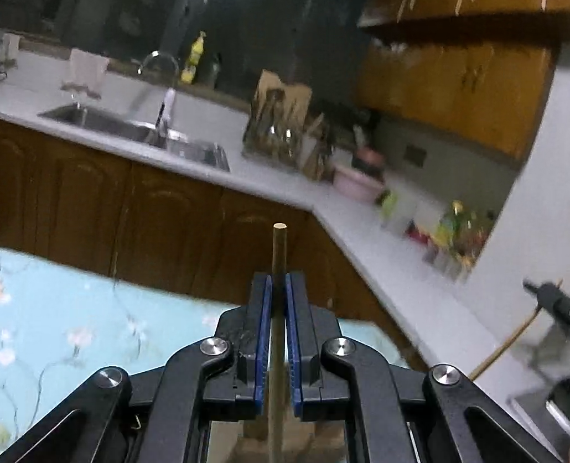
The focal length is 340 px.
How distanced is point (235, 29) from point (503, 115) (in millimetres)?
1493

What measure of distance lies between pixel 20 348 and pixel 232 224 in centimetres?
103.1

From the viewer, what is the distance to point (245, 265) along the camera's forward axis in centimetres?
142.1

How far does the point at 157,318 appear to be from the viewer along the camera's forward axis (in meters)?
0.551

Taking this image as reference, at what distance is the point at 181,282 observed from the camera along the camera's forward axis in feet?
4.505

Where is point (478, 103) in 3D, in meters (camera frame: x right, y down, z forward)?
(0.691, -0.431, 1.005)

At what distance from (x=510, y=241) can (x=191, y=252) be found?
1.152 m

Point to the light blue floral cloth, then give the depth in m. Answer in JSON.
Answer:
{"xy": [41, 329], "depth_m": 0.400}

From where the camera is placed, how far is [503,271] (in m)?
0.859

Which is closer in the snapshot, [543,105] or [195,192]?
[543,105]

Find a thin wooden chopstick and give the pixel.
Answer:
(278, 251)

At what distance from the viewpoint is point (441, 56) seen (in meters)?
1.218

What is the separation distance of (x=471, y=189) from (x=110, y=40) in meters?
1.999

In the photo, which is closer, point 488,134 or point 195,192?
point 488,134

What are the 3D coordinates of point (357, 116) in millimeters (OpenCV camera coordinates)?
(469, -725, 2054)

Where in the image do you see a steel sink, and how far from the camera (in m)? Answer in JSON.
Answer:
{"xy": [113, 122], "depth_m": 1.447}

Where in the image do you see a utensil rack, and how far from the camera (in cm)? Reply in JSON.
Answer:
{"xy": [276, 130], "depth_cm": 166.2}

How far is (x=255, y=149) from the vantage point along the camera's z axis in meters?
1.650

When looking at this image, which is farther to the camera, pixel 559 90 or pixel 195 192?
pixel 195 192

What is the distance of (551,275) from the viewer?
0.696 meters

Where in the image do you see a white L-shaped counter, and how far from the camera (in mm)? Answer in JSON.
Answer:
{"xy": [202, 119], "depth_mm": 1693}

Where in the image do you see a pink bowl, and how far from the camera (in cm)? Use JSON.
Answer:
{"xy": [357, 179], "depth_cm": 173.7}

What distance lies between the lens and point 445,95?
3.874 ft
